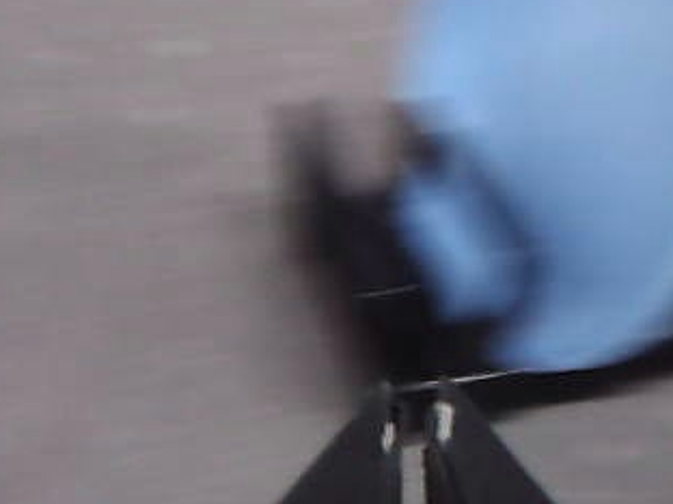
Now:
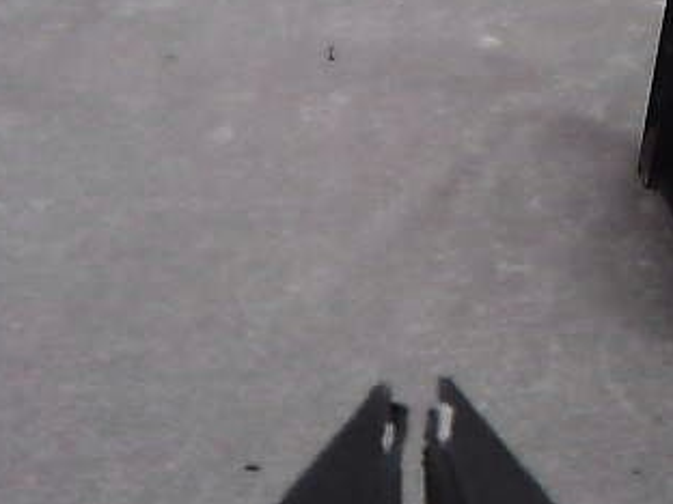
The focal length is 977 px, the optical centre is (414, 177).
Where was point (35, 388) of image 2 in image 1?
out of view
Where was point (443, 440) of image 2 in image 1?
on the gripper
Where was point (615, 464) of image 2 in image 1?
out of view
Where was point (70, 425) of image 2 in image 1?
out of view
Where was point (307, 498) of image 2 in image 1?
on the gripper
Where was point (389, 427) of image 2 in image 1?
on the gripper
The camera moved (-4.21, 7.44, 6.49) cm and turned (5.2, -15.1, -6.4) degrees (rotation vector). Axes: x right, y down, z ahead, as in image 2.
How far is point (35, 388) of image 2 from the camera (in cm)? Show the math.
In image 1: out of view, so can't triangulate
Depth ≈ 30.3 cm
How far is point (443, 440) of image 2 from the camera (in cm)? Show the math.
In image 1: it moves with the camera, so can't triangulate
Depth ≈ 10.5 cm
